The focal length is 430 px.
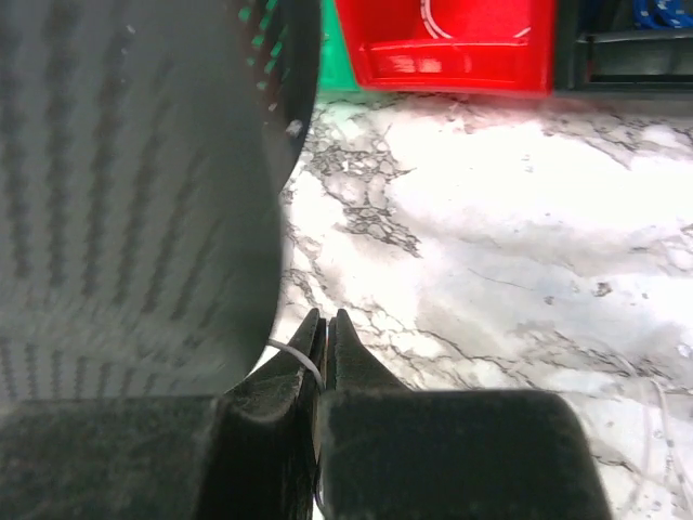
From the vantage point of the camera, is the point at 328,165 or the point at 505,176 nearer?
the point at 505,176

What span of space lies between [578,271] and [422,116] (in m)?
0.14

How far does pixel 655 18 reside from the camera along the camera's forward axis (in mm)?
201

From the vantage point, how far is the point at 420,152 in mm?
277

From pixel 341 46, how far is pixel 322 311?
0.580ft

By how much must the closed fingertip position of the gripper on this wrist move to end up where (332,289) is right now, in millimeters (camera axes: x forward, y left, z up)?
(158, 6, 0)

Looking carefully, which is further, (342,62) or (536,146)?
(342,62)

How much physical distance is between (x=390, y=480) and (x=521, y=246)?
0.739ft

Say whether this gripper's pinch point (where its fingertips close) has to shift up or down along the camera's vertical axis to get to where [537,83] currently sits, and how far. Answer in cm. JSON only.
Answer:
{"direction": "up", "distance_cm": 10.7}

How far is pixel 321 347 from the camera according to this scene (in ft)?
0.35

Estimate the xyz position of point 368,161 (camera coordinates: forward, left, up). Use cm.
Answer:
(30.1, -1.3, 7.2)

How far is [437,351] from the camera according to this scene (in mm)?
256

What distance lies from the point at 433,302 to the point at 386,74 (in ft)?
0.47

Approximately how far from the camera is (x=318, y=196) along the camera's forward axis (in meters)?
0.33

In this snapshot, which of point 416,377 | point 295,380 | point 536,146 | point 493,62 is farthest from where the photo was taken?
point 416,377

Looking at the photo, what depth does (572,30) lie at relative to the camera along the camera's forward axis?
18.0cm

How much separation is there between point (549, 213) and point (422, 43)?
0.12 meters

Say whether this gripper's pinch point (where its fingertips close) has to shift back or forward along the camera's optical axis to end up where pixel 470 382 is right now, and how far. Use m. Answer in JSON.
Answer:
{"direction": "forward", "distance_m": 0.093}

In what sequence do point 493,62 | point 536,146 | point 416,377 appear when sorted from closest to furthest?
1. point 493,62
2. point 536,146
3. point 416,377

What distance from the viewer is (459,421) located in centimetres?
3.2

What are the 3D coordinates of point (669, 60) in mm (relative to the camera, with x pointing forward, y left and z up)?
(171, -130, 83)

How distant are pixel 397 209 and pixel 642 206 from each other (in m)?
0.14

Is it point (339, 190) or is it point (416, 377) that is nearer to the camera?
point (416, 377)

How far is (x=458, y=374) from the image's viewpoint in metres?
0.25

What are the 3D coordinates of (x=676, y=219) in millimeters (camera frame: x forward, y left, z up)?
(195, -152, 20)

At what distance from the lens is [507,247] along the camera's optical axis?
0.24 meters

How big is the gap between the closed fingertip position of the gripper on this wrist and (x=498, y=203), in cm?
14.3
